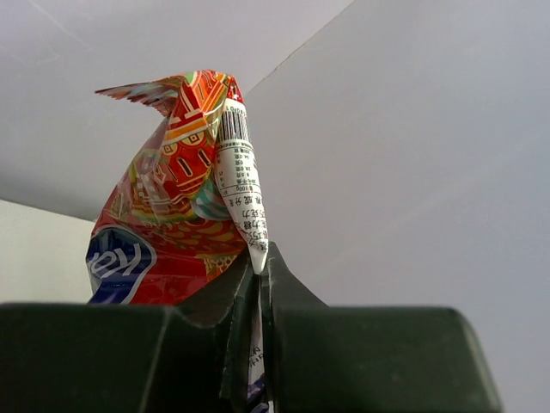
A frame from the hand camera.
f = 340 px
[request] Find which of pixel (223, 64) and pixel (232, 239) lies farther from the camera.
[reply] pixel (223, 64)
[request] Roughly how much farther back than pixel (224, 305) is pixel (384, 127)?
[reply] around 43.1 cm
[request] What's the 3D distance pixel (224, 305) to pixel (523, 365)?
[reply] around 43.2 cm
[request] I'm trying to tell which is farther from the camera, pixel (153, 188) or pixel (523, 365).
[reply] pixel (523, 365)
[request] the depth at pixel (238, 179)?
[reply] around 12.5 cm
[request] If you measured straight from pixel (238, 179) to pixel (232, 239) with a ruler, what would you get?
[reply] around 3.0 cm
